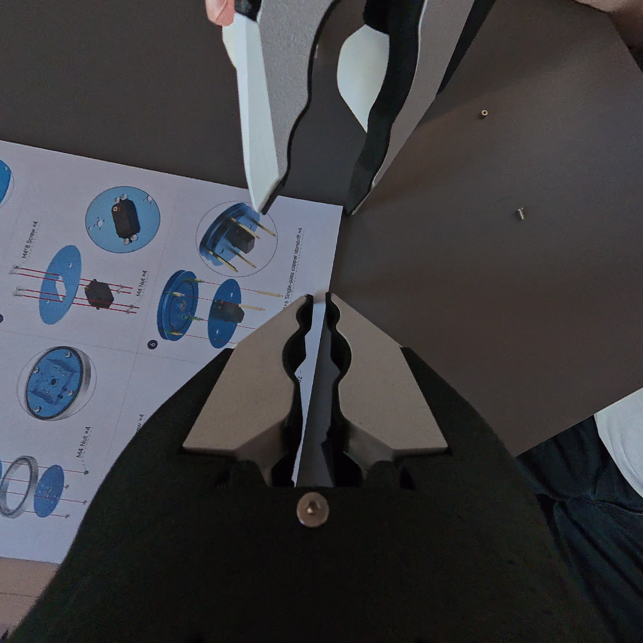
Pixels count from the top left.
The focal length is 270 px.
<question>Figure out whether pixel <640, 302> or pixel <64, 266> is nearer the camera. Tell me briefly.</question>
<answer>Pixel <64, 266> is closer.</answer>
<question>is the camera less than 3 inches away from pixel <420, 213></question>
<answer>No</answer>
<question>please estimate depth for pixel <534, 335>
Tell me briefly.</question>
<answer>I'd say 6.5 inches.</answer>
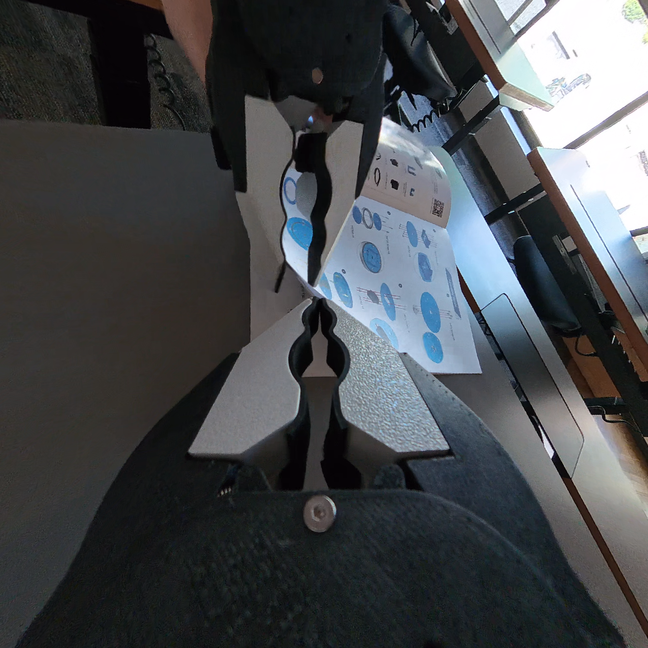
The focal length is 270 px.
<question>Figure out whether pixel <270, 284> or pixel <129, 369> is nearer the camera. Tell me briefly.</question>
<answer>Pixel <129, 369> is closer.</answer>
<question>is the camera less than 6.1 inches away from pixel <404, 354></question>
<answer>Yes</answer>
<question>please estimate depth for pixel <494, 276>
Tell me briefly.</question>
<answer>I'd say 17.0 inches.</answer>
